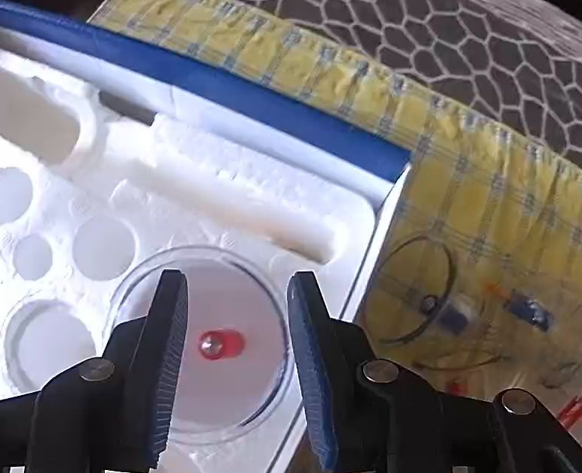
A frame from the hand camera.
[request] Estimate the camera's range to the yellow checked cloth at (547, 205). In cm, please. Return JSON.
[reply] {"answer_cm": 28.7}
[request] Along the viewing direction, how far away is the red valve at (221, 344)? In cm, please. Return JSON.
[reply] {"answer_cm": 17.9}
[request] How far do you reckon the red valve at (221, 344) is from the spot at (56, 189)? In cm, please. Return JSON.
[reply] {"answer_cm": 10.0}
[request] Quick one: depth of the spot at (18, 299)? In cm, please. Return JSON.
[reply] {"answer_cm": 17.1}
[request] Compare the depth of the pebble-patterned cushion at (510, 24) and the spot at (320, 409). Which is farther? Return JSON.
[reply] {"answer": "pebble-patterned cushion at (510, 24)"}
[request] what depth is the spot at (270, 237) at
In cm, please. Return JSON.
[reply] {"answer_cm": 19.2}
